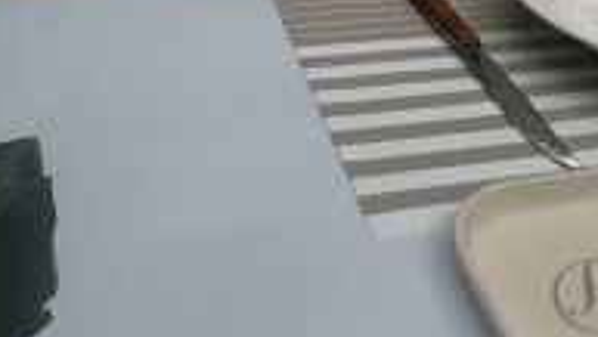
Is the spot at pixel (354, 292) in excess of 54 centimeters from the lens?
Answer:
Nope.
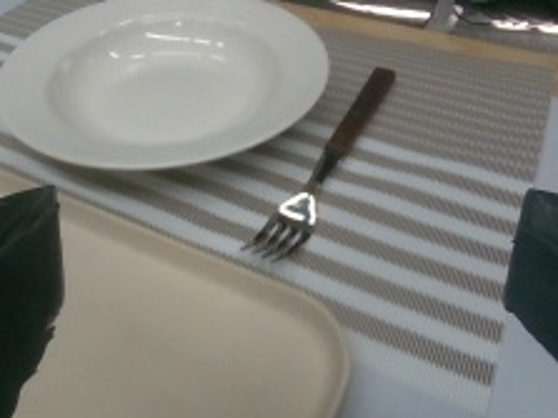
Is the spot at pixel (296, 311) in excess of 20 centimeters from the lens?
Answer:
Yep.
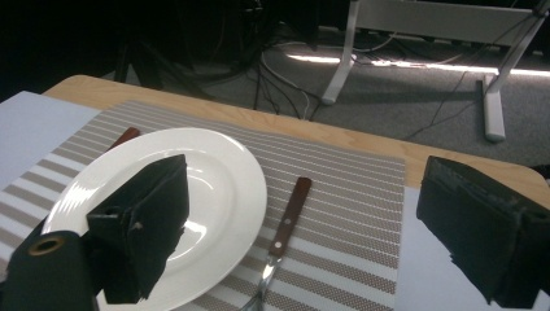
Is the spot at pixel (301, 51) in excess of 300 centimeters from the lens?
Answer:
Nope.
